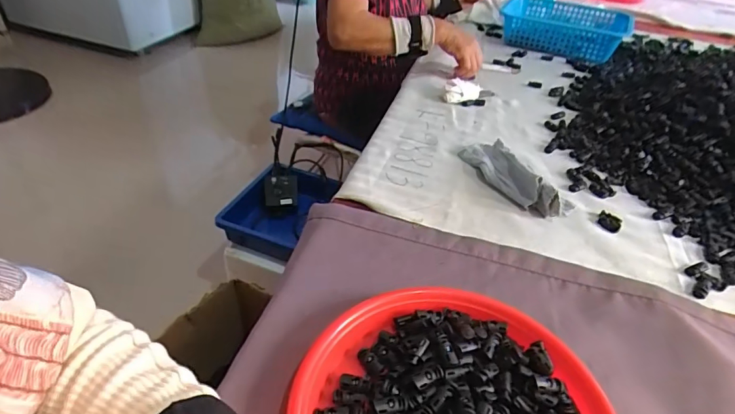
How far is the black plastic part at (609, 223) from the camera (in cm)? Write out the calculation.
Endpoints: (597, 215), (621, 227)
Actual size ≈ 3.5 cm
Size in pixels = √((621 - 597)² + (227 - 215)²) = 27 px
Focal length ≈ 440 px
Distance = focal length · actual size / size in pixels = 440 · 3.5 / 27 = 57.0 cm
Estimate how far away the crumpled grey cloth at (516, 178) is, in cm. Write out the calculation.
Endpoints: (474, 144), (564, 215)
Actual size ≈ 16.5 cm
Size in pixels = √((564 - 474)² + (215 - 144)²) = 115 px
Distance = focal length · actual size / size in pixels = 440 · 16.5 / 115 = 63.1 cm
